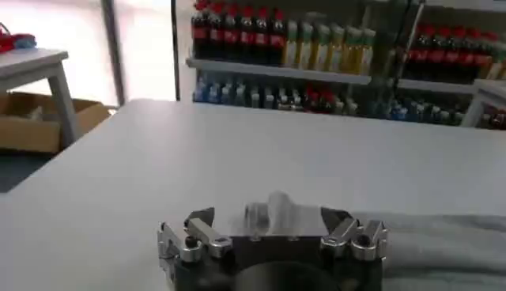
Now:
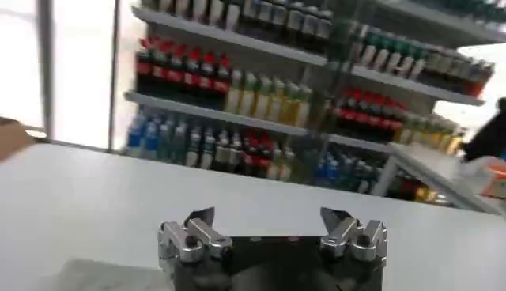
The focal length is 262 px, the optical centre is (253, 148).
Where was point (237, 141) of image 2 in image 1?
[296, 97]
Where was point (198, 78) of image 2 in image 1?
[254, 35]
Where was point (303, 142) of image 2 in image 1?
[367, 92]
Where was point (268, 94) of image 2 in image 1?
[327, 43]
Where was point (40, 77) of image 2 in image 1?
[111, 59]
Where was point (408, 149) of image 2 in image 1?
[499, 84]
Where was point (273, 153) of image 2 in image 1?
[335, 106]
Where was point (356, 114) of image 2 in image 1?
[431, 52]
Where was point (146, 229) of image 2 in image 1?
[243, 158]
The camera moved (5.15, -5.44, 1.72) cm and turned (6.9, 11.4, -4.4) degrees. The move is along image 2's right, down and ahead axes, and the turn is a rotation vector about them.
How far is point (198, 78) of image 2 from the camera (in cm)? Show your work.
In image 1: (254, 35)
Lens distortion: small
With the camera's turn undone = (254, 35) rotated by (-6.9, -11.4, 4.4) degrees = (210, 68)
Disparity in x = 210 − 198 = 12 px
Pixels from centre = 210 − 253 = -43 px
Depth = (focal length × move right − pixels from centre × move ahead) ÷ disparity = (262 × 5.15 − (-43) × 1.72) ÷ 12 = (1349.3 − (-73.96)) ÷ 12 = 1423.26 ÷ 12 = 118.6 cm
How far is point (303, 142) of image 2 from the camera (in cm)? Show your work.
In image 1: (367, 92)
Lens distortion: small
With the camera's turn undone = (367, 92) rotated by (-6.9, -11.4, 4.4) degrees = (310, 133)
Disparity in y = 133 − 142 = -9 px, too small to triangulate
Depth ≈ 138.1 cm
